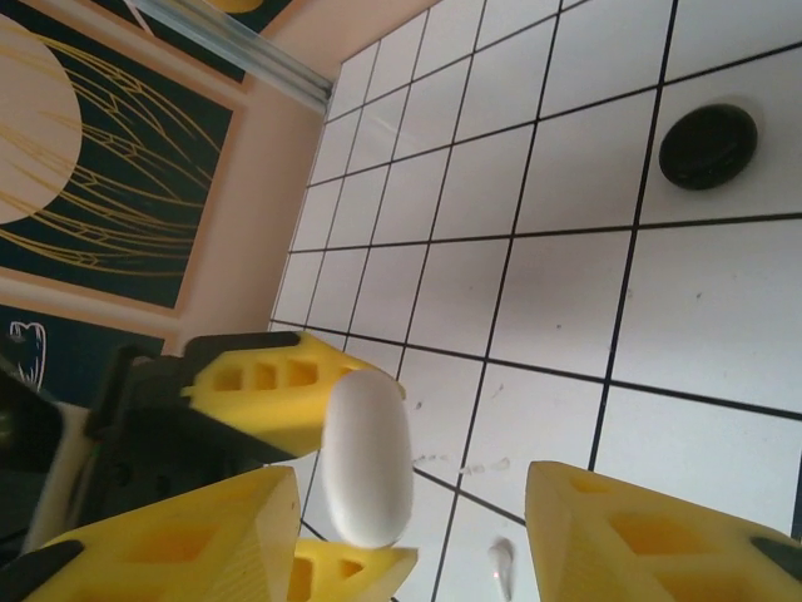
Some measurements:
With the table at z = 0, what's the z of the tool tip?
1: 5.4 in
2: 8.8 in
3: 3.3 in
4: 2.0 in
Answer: 2
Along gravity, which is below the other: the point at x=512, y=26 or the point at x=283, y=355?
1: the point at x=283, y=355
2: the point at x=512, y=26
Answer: 2
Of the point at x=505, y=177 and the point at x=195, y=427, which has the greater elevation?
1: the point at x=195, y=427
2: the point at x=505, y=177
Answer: 1
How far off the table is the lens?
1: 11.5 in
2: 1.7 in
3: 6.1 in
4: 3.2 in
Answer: 1
